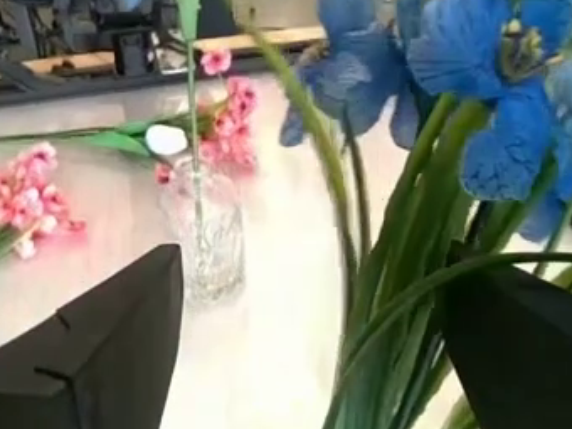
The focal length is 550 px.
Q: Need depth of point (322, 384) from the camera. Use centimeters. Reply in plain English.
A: Point (322, 384) sits 37.5 centimeters from the camera.
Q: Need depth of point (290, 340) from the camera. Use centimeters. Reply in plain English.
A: Point (290, 340) sits 40.3 centimeters from the camera.
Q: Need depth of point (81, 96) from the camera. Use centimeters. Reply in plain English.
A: Point (81, 96) sits 74.6 centimeters from the camera.
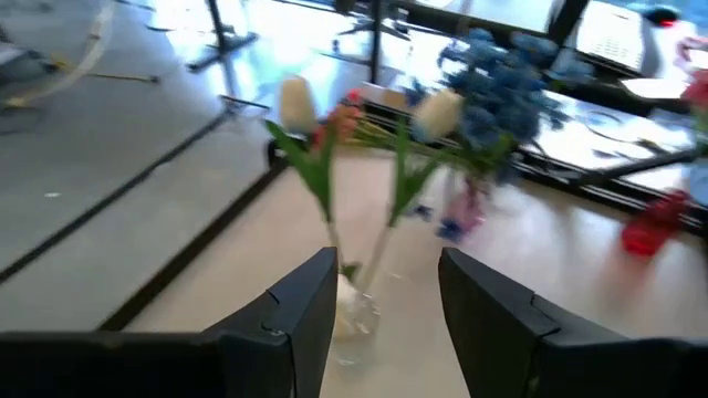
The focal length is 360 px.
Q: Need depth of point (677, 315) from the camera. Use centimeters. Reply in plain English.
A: Point (677, 315) sits 50.8 centimeters from the camera.
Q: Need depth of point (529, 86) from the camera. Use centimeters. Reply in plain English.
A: Point (529, 86) sits 35.6 centimeters from the camera.
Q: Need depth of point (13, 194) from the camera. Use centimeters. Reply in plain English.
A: Point (13, 194) sits 177.9 centimeters from the camera.
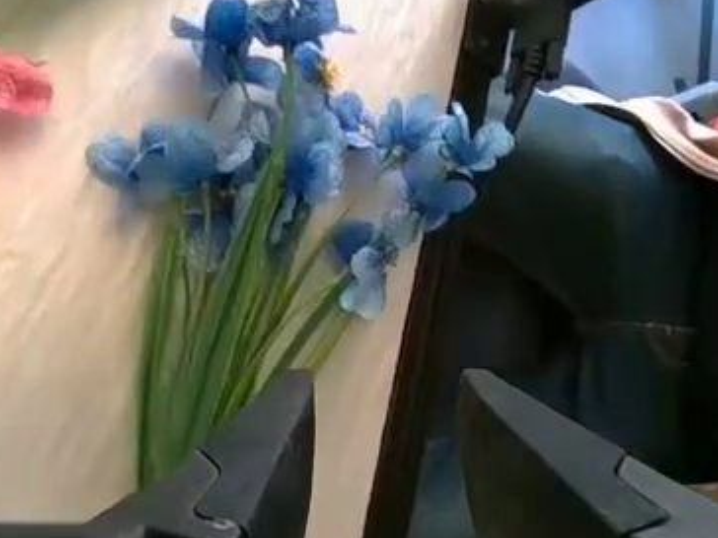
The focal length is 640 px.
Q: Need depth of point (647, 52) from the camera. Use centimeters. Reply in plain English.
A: Point (647, 52) sits 230.6 centimeters from the camera.
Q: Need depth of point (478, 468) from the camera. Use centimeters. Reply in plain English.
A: Point (478, 468) sits 9.2 centimeters from the camera.
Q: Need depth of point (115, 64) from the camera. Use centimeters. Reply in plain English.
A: Point (115, 64) sits 18.8 centimeters from the camera.
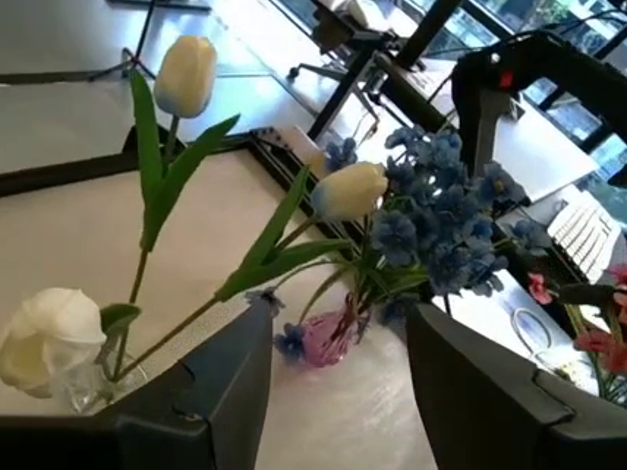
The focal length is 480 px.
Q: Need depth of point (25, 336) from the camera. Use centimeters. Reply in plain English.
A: Point (25, 336) sits 13.1 centimeters from the camera.
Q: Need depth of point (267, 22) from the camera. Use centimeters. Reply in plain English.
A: Point (267, 22) sits 322.5 centimeters from the camera.
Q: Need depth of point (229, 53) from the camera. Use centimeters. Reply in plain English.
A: Point (229, 53) sits 277.5 centimeters from the camera.
